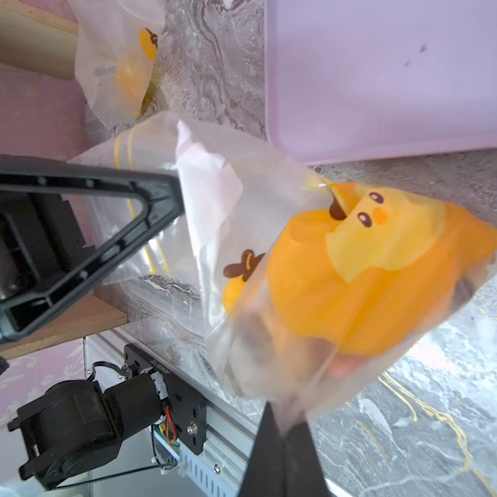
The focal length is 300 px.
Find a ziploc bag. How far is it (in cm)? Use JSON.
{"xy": [118, 5], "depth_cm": 29.9}
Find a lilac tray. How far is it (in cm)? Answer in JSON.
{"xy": [411, 65], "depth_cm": 18.6}
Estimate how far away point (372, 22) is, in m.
0.199
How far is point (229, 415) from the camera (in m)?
0.340
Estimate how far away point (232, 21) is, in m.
0.284
